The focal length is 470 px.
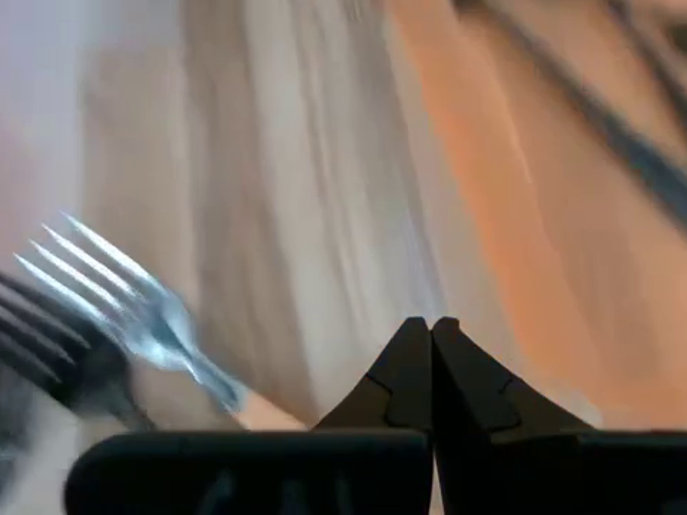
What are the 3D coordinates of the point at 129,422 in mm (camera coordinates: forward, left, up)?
(163, 73, -56)

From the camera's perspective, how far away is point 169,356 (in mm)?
168

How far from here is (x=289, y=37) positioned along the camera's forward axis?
20.9 cm

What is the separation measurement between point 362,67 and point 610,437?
0.19 metres

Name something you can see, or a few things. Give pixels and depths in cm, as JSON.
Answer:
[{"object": "dark fork", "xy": [5, 336], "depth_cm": 17.4}, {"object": "silver-tined fork", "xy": [119, 292], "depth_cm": 17.6}]

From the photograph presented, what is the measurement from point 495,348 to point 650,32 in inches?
6.37

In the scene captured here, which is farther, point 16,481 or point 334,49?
point 334,49

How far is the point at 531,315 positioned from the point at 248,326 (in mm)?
103

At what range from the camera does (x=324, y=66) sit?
0.20 m

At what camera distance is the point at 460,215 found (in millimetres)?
177

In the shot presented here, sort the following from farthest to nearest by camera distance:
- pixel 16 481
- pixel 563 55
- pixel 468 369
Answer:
1. pixel 563 55
2. pixel 16 481
3. pixel 468 369

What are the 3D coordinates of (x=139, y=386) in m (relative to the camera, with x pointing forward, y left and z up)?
(0.167, 0.071, -0.045)

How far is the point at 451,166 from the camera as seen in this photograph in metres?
0.18

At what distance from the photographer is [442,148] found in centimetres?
18.7

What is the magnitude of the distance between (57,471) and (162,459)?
160 millimetres

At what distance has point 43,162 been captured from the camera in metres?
0.20

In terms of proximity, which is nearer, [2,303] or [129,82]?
[2,303]

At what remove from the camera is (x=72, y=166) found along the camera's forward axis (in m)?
0.20
